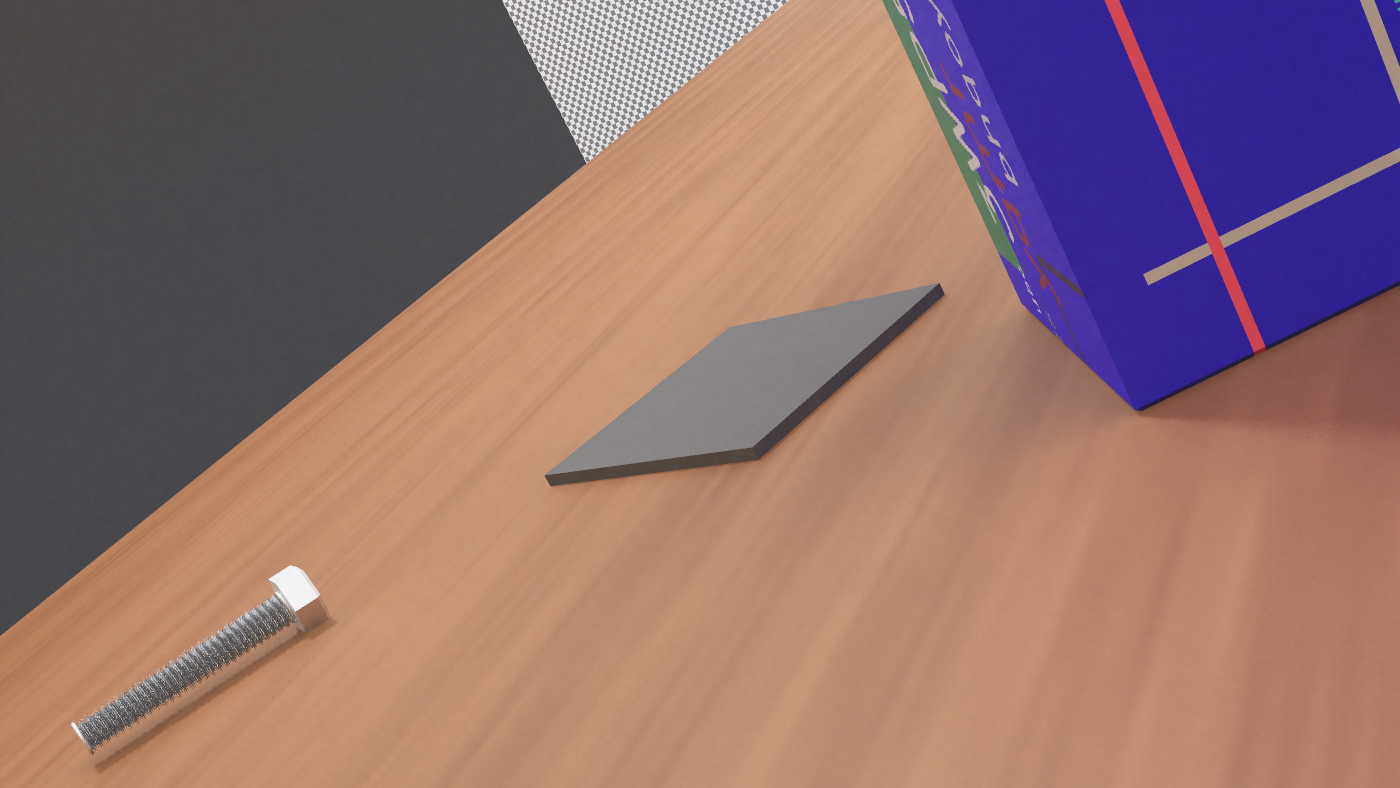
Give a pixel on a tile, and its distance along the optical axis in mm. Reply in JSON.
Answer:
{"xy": [745, 389], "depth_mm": 285}

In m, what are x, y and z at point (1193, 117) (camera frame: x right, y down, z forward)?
(0.054, -0.030, 0.199)

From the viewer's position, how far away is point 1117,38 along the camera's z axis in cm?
19.7

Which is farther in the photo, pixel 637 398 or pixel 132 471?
pixel 132 471

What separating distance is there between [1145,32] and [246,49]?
0.688m

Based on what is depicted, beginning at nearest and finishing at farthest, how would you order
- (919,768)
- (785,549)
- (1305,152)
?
1. (919,768)
2. (1305,152)
3. (785,549)

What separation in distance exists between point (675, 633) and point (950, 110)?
0.078m

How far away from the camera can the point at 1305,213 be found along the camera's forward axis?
203mm

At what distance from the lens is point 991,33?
0.196 meters

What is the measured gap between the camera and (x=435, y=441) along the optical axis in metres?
0.362

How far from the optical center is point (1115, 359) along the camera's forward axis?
206mm

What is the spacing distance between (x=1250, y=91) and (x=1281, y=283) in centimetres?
2.2

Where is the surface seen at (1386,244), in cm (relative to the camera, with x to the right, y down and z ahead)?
(7.7, -1.7, 20.4)

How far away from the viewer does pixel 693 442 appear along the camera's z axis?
0.272 m

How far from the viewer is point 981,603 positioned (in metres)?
0.184

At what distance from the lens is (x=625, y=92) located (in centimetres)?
398.2

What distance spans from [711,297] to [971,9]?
17.1 cm

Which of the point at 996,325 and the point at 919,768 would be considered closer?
the point at 919,768
